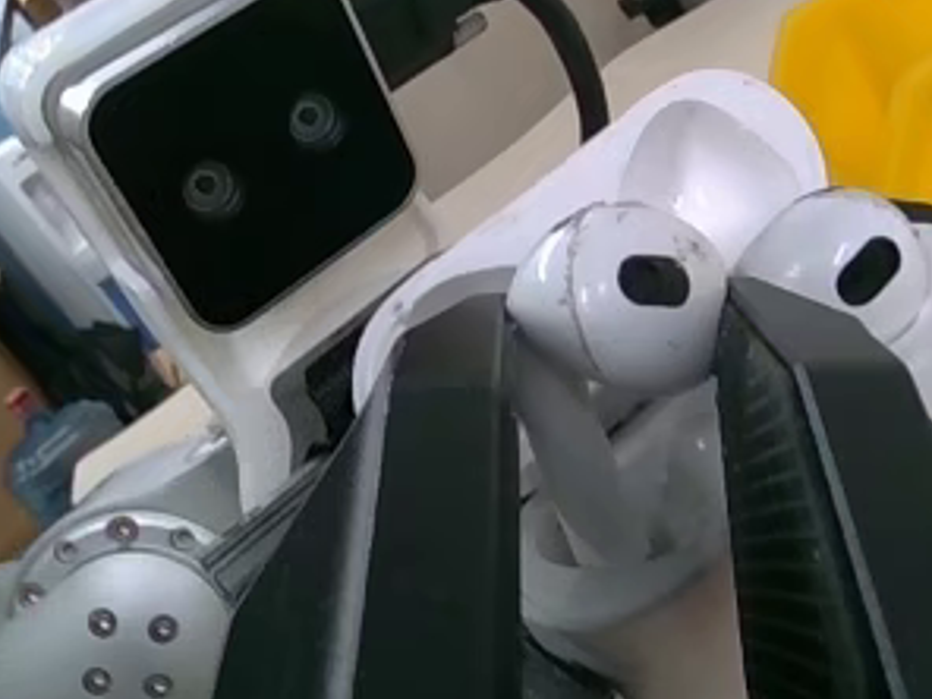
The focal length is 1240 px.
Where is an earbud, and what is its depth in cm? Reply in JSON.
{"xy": [618, 297], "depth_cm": 9.6}
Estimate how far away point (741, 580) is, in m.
0.083
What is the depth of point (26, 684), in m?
0.233
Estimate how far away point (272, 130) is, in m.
0.177
